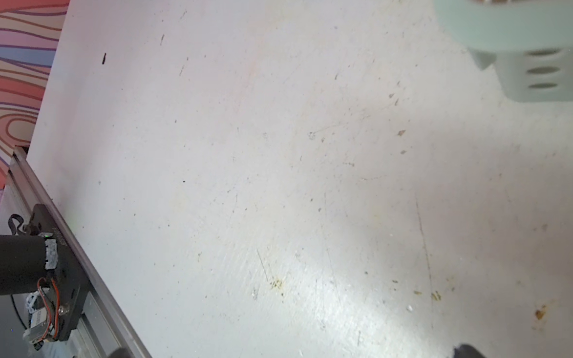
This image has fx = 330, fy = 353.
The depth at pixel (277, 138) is 22.1 cm.
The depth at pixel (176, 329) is 25.8 cm.
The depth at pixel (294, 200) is 20.5 cm.
